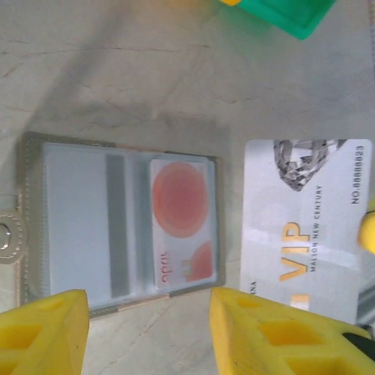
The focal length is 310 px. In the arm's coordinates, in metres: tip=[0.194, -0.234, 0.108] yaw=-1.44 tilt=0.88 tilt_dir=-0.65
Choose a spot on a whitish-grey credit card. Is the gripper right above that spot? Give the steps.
Whitish-grey credit card: pixel (302, 228)
Going straight down, the gripper lands at: (40, 272)
Gap right in the picture ≈ 0.079 m
Gap up in the picture ≈ 0.022 m
Picture right, in the arm's axes = (cos(yaw), sin(yaw)) = (cos(-1.44), sin(-1.44)) = (0.130, -0.991)
Picture up, in the arm's axes = (-sin(yaw), cos(yaw)) = (0.991, 0.130)
Move = gap right × picture right + gap up × picture up = 0.079 × (0.130, -0.991) + 0.022 × (0.991, 0.130) = (0.032, -0.075) m
Goal = tip + move = (0.194, -0.234) + (0.032, -0.075) = (0.226, -0.309) m
Length of the move = √(0.032² + (-0.075)²) = 0.082 m
Lined up (within 0.02 m)? 0.082 ≥ 0.02, so no
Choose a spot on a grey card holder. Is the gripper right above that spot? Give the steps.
Grey card holder: pixel (76, 223)
Going straight down, the gripper lands at: (40, 272)
Gap right in the picture ≈ 0.020 m
Gap up in the picture ≈ 0.026 m
Picture right, in the arm's axes = (cos(yaw), sin(yaw)) = (cos(-1.44), sin(-1.44)) = (0.130, -0.991)
Picture up, in the arm's axes = (-sin(yaw), cos(yaw)) = (0.991, 0.130)
Move = gap right × picture right + gap up × picture up = 0.020 × (0.130, -0.991) + 0.026 × (0.991, 0.130) = (0.028, -0.016) m
Goal = tip + move = (0.194, -0.234) + (0.028, -0.016) = (0.222, -0.250) m
Length of the move = √(0.028² + (-0.016)²) = 0.032 m
Lined up (within 0.02 m)? 0.032 ≥ 0.02, so no
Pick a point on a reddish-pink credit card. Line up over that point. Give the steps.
Reddish-pink credit card: pixel (183, 223)
Going straight down, the gripper lands at: (40, 272)
Gap right in the picture ≈ 0.098 m
Gap up in the picture ≈ 0.026 m
Picture right, in the arm's axes = (cos(yaw), sin(yaw)) = (cos(-1.44), sin(-1.44)) = (0.130, -0.991)
Picture up, in the arm's axes = (-sin(yaw), cos(yaw)) = (0.991, 0.130)
Move = gap right × picture right + gap up × picture up = 0.098 × (0.130, -0.991) + 0.026 × (0.991, 0.130) = (0.039, -0.094) m
Goal = tip + move = (0.194, -0.234) + (0.039, -0.094) = (0.233, -0.328) m
Length of the move = √(0.039² + (-0.094)²) = 0.102 m
Lined up before moving (within 0.02 m)? 0.102 ≥ 0.02, so no
